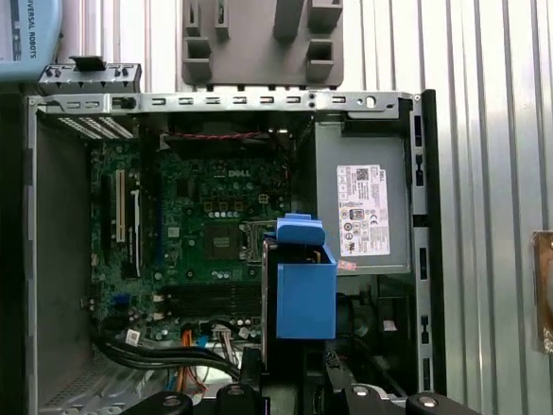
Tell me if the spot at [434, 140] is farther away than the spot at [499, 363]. no
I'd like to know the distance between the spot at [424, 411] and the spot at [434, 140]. It's about 257 millimeters.
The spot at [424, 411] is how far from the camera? 102 millimeters.
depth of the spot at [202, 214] About 453 millimeters.
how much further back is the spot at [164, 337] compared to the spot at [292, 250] Approximately 303 millimeters.
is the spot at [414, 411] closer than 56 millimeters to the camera no
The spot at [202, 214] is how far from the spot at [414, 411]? The distance is about 375 millimeters.
